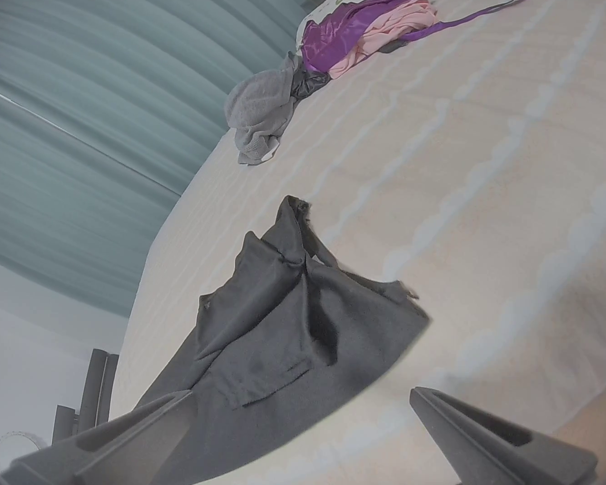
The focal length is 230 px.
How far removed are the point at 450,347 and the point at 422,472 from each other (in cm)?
6.9

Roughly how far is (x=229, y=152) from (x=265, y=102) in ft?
1.271

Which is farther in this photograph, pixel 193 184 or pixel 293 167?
pixel 193 184

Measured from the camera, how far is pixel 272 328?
187 millimetres

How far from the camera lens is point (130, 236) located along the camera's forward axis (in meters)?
1.663

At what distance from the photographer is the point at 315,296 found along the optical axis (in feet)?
0.563

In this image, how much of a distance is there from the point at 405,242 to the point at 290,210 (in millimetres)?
130

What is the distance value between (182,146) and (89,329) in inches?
78.62

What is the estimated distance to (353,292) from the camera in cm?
14.7

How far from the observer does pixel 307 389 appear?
0.138 m

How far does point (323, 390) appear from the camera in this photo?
5.14 inches

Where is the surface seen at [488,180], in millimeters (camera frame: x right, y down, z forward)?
(122, -45, 131)

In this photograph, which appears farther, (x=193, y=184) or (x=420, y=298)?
(x=193, y=184)

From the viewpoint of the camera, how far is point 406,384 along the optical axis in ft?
0.350

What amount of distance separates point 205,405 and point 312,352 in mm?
162

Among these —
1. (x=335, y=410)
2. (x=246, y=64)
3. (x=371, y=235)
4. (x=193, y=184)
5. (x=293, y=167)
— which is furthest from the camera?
(x=246, y=64)

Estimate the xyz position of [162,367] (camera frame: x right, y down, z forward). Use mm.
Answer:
(-274, 233, 369)

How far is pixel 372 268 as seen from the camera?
0.543 feet

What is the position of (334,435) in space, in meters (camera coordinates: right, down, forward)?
(0.020, 0.118, 0.115)

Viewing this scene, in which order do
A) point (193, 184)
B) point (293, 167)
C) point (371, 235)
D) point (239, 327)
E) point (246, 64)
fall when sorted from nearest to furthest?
point (371, 235) < point (239, 327) < point (293, 167) < point (193, 184) < point (246, 64)

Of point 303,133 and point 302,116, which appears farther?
point 302,116

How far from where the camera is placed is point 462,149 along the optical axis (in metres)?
0.157

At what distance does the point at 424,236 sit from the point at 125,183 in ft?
6.307
